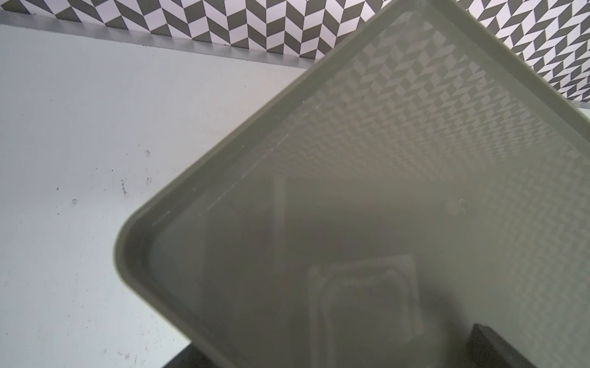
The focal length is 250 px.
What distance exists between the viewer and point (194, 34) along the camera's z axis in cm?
36.3

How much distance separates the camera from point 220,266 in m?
0.090

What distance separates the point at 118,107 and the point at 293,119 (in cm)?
31.1

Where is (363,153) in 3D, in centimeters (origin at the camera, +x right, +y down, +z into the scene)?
(3.0, -1.2, 10.6)

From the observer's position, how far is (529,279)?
0.324ft

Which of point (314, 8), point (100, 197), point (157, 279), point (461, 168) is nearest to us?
point (157, 279)

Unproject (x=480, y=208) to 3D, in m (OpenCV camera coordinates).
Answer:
(0.085, 0.010, 0.106)

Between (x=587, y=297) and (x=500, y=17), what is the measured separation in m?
0.387

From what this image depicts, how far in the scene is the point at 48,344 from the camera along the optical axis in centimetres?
24.6

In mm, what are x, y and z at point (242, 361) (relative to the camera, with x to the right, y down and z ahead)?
(-16, 54, 85)

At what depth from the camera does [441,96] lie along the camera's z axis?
0.380 ft

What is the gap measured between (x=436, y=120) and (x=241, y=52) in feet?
1.105

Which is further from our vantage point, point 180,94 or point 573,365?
point 180,94

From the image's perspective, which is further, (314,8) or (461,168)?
(314,8)

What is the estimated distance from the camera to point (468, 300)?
0.094m

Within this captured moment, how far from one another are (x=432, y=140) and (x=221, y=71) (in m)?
0.329

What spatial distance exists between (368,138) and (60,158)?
1.100 ft

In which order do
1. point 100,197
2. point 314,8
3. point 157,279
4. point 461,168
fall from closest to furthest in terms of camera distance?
point 157,279
point 461,168
point 100,197
point 314,8

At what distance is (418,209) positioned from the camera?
10.3 centimetres

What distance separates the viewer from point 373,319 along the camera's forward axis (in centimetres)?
9.1

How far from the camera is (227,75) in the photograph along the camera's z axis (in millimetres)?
368

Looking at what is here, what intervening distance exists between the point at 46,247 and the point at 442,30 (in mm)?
364

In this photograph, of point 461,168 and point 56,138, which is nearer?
point 461,168
